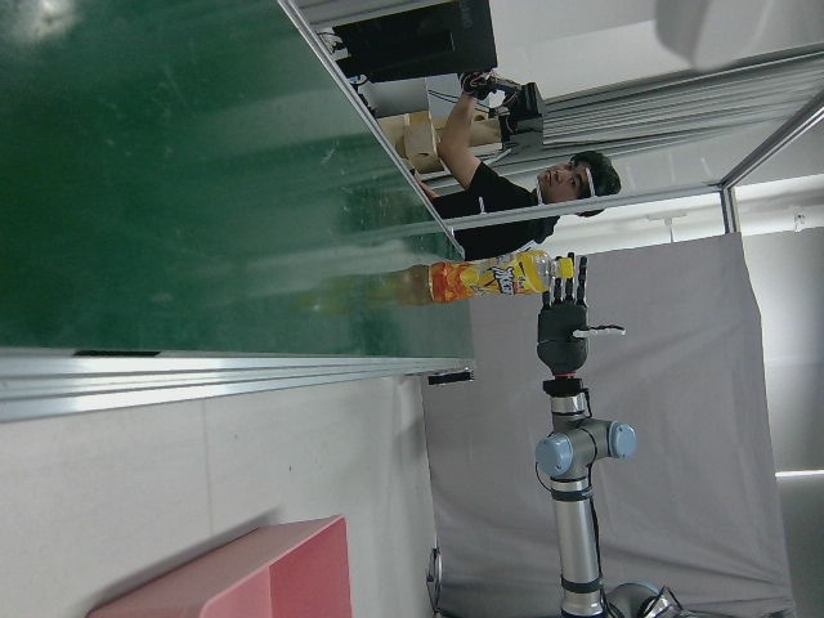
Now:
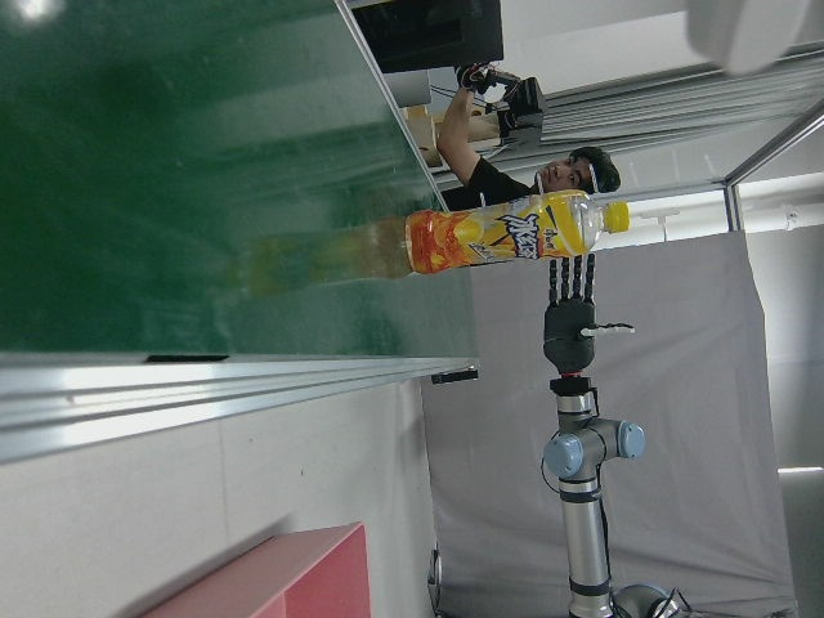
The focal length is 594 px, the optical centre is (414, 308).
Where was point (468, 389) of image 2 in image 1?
[467, 390]
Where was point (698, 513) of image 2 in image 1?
[695, 513]
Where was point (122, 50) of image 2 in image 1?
[56, 97]
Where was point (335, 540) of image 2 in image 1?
[312, 530]
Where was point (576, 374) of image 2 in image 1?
[569, 375]
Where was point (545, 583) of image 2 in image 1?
[543, 582]
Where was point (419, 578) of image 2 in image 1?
[416, 576]
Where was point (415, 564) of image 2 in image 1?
[412, 562]
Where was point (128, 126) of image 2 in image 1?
[60, 160]
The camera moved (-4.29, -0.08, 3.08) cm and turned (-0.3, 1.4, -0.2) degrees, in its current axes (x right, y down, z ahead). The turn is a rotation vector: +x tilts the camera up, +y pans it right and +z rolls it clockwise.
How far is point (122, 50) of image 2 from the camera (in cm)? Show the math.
Match in image 1: (56, 97)
Lens distortion: small
Corrected for the turn = (56, 97) rotated by (0.3, -1.4, 0.2) degrees = (36, 89)
Disparity in x = 36 - 122 = -86 px
Pixels from centre = 36 - 414 = -378 px
Depth = (focal length * move right - pixels from centre * move ahead) / disparity = (594 * (-4.29) - (-378) * 3.08) / (-86) = (-2548.26 - (-1164.24)) / (-86) = -1384.02 / (-86) = 16.1 cm
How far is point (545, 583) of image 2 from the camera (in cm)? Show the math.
Match in image 1: (543, 582)
Lens distortion: small
Corrected for the turn = (543, 582) rotated by (0.3, -1.4, 0.2) degrees = (527, 577)
Disparity in x = 527 - 545 = -18 px
Pixels from centre = 527 - 414 = 113 px
Depth = (focal length * move right - pixels from centre * move ahead) / disparity = (594 * (-4.29) - 113 * 3.08) / (-18) = (-2548.26 - 348.04) / (-18) = -2896.3 / (-18) = 160.9 cm
